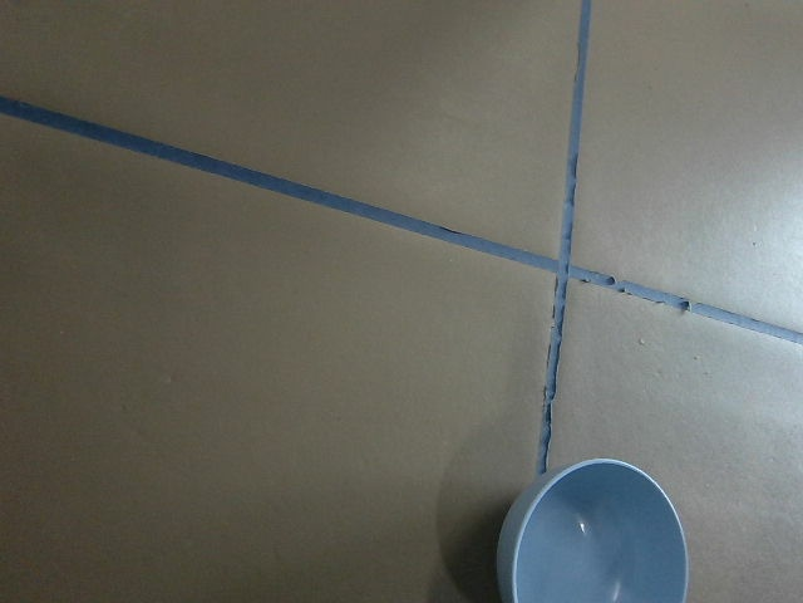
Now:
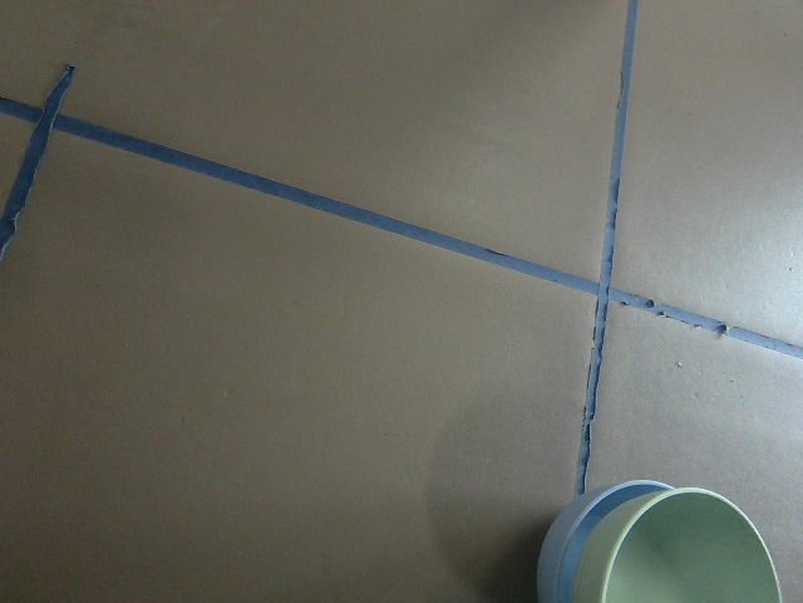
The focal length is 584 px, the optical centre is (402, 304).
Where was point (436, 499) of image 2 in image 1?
[391, 483]
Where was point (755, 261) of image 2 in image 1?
[718, 236]
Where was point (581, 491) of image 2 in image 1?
[542, 472]
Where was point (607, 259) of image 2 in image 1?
[567, 236]
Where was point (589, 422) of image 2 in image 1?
[549, 402]
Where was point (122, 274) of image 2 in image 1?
[53, 258]
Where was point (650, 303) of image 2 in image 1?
[611, 280]
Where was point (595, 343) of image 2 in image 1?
[555, 322]
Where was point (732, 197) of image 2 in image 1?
[693, 172]
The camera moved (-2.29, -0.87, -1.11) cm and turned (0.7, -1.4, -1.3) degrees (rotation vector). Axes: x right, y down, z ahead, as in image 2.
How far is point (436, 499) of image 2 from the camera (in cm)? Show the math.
Same point in image 1: (391, 483)
Lens distortion: small
Without the rotation = (391, 483) rotated by (-0.7, 1.4, 1.3) degrees = (401, 491)
Parallax in x = 401 - 436 = -35 px
Pixels from centre = 401 - 402 = -1 px
Depth = (focal length · move right - pixels from centre · move ahead) / parallax = (584 · (-2.29) - (-1) · (-1.11)) / (-35) = (-1337.36 - 1.11) / (-35) = -1338.47 / (-35) = 38.2 cm
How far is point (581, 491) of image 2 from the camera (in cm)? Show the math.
Same point in image 1: (542, 472)
Lens distortion: small
Without the rotation = (542, 472) rotated by (-0.7, 1.4, 1.3) degrees = (554, 484)
Parallax in x = 554 - 581 = -27 px
Pixels from centre = 554 - 402 = 152 px
Depth = (focal length · move right - pixels from centre · move ahead) / parallax = (584 · (-2.29) - 152 · (-1.11)) / (-27) = (-1337.36 - (-168.72)) / (-27) = -1168.64 / (-27) = 43.3 cm
